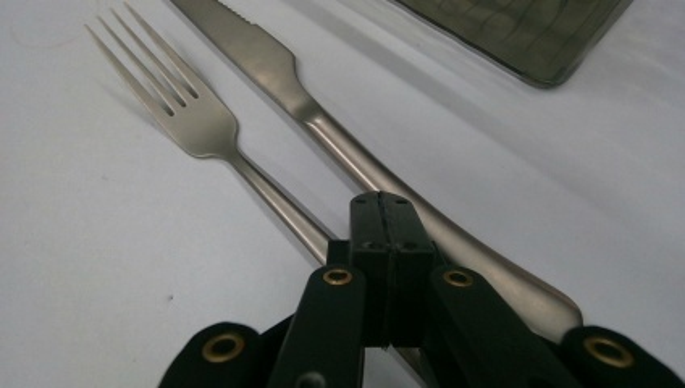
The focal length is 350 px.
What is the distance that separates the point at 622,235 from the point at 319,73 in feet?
0.387

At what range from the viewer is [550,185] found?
116 mm

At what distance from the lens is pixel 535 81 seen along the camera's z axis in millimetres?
131

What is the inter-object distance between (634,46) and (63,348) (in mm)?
228

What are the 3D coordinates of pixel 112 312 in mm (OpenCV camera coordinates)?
(-72, 37, 110)

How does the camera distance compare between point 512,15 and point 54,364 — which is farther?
point 512,15

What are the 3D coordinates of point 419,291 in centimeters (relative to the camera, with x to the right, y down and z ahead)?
(1.7, 2.1, 7.5)

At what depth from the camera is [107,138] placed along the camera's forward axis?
0.438ft

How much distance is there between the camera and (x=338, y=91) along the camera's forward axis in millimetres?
135

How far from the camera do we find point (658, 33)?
13.9cm

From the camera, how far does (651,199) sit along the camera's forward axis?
4.42 inches

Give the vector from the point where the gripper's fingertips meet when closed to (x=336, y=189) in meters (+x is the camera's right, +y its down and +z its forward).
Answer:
(-0.011, -0.010, 0.007)

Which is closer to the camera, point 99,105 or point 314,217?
point 314,217

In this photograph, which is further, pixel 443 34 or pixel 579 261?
pixel 443 34

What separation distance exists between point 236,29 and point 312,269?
0.350ft

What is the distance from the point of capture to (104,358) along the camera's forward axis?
0.105 m

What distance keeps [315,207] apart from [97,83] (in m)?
0.108

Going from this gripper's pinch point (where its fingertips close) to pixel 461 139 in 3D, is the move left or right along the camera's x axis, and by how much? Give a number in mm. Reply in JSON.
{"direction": "right", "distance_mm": 33}

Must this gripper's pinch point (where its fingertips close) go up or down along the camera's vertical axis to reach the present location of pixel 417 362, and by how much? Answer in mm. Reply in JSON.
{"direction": "down", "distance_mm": 31}

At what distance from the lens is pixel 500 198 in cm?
11.6

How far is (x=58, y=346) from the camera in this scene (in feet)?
0.352

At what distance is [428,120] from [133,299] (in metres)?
0.117

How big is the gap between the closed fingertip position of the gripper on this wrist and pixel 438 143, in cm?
3.9

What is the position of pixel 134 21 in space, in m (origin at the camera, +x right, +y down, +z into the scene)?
(-0.092, -0.077, 0.155)

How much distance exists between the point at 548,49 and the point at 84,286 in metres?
0.182
